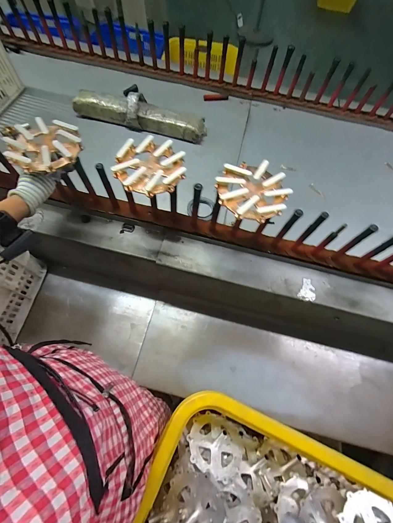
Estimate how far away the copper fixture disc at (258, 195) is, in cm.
44.4
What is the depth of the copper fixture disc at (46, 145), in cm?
47.6
